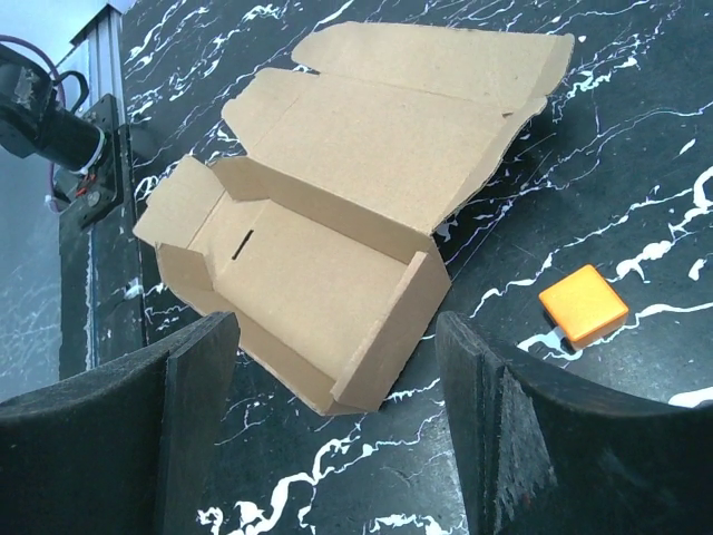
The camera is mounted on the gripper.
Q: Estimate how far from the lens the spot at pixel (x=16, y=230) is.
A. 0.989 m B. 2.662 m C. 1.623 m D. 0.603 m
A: D. 0.603 m
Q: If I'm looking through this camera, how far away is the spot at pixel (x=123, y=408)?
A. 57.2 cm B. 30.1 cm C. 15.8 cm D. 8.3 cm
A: D. 8.3 cm
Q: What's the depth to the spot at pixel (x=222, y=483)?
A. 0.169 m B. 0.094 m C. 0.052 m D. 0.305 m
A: D. 0.305 m
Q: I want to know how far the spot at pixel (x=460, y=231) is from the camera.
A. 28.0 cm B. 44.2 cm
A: A. 28.0 cm
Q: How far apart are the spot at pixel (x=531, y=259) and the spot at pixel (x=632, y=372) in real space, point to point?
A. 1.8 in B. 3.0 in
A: B. 3.0 in
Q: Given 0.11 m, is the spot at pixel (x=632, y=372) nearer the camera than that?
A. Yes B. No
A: B. No
